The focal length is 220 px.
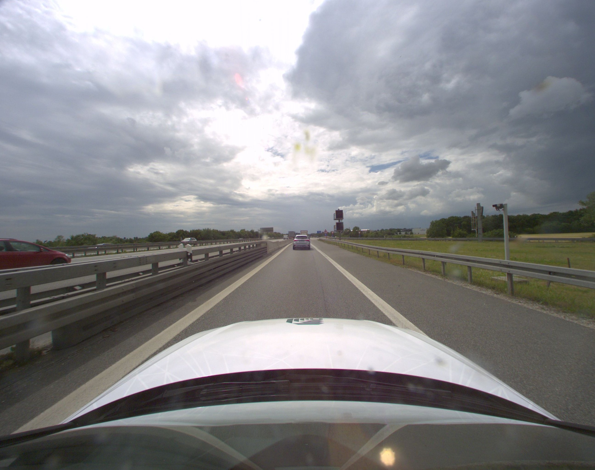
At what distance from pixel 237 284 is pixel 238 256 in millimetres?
3755

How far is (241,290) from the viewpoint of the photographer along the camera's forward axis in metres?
6.26

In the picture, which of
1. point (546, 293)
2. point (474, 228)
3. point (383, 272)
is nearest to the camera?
point (546, 293)

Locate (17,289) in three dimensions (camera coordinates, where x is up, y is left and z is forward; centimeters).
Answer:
(-63, 328, 257)

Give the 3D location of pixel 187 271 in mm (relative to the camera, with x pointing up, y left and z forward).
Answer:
(-1001, 3035, 5903)

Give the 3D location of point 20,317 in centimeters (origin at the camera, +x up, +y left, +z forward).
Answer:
(-89, 301, 238)

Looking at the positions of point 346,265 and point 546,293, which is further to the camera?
point 346,265

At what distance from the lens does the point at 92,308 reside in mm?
3160

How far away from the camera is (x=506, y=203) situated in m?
7.66

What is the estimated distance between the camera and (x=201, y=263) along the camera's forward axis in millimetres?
6664

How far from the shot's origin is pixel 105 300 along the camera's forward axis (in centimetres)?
343

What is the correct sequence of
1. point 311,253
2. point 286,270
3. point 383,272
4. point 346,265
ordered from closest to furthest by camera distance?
point 383,272, point 286,270, point 346,265, point 311,253

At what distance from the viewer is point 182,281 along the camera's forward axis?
5.82m

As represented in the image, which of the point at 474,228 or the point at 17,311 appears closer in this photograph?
the point at 17,311

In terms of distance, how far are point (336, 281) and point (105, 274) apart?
5619 millimetres

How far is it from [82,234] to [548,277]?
7322cm

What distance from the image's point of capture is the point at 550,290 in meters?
6.10

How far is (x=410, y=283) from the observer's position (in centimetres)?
661

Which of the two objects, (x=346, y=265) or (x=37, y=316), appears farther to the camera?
(x=346, y=265)

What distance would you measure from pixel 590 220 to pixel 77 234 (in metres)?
112

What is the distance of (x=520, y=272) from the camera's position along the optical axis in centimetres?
510

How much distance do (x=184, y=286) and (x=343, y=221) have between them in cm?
3738

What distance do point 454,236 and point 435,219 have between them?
7718mm
